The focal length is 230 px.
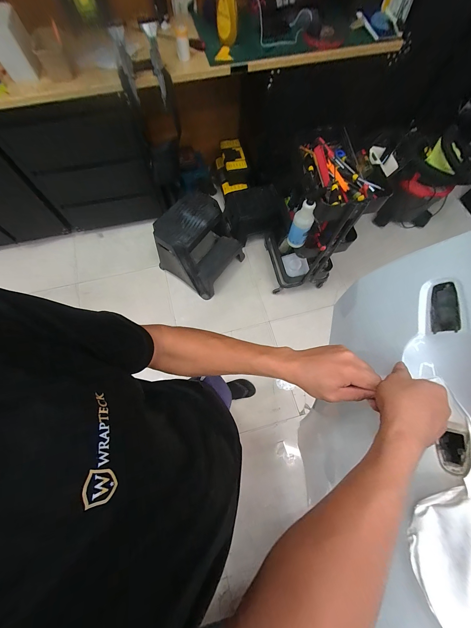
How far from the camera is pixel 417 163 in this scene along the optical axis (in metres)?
1.491

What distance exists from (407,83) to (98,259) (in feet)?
7.241

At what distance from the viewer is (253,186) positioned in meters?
1.697

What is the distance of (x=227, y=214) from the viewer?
179.5 centimetres

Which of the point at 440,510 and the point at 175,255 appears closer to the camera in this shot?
the point at 440,510

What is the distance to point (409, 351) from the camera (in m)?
0.370

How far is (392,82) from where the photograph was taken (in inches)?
53.45

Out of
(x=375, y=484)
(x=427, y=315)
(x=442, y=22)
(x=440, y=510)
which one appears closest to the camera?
(x=375, y=484)

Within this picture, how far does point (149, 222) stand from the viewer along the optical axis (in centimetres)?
182.6

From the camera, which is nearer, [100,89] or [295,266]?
[100,89]

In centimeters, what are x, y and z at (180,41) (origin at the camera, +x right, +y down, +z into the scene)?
(-24.5, -119.3, 105.0)

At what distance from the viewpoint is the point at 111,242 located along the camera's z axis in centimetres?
172.3

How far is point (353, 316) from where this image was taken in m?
0.483

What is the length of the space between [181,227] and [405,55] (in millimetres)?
1439

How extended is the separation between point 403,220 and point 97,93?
2.029 metres

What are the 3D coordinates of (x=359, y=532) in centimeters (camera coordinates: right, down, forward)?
(10.7, 18.9, 20.0)

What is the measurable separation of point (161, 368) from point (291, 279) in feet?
4.179

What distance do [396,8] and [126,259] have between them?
76.19 inches

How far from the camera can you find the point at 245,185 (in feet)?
5.595

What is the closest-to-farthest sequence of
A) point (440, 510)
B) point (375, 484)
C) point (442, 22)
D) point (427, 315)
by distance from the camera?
point (375, 484), point (440, 510), point (427, 315), point (442, 22)

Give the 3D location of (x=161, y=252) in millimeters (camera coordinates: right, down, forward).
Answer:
(-487, -398, 1533)

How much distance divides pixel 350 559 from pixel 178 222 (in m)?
1.461

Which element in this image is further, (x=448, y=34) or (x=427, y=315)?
(x=448, y=34)
